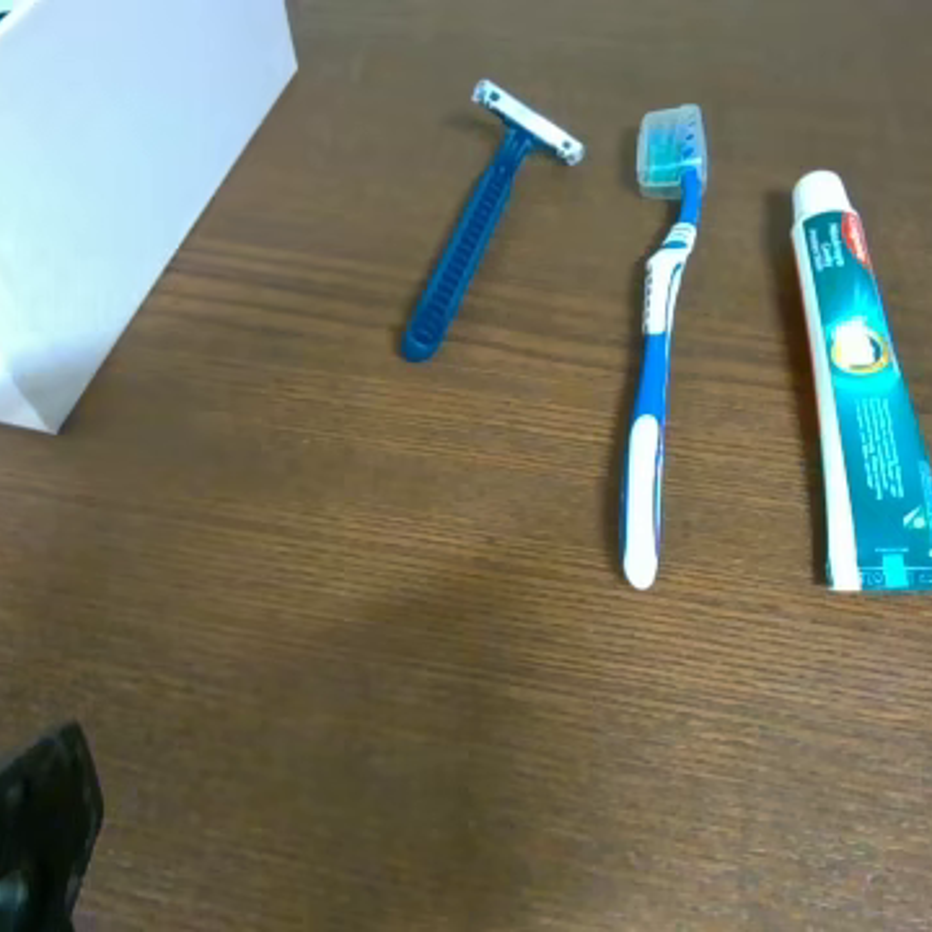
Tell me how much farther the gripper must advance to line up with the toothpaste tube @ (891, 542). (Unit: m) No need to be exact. ~0.11 metres
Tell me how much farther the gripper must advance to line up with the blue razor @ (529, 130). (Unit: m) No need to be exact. ~0.25 metres
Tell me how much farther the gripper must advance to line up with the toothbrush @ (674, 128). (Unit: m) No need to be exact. ~0.25 metres
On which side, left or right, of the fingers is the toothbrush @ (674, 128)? Right
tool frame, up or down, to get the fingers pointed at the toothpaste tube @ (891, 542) Down
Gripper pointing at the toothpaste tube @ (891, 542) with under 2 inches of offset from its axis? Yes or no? No
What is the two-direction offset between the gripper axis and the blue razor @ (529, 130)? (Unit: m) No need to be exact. Right by 0.01 metres, up by 0.05 metres
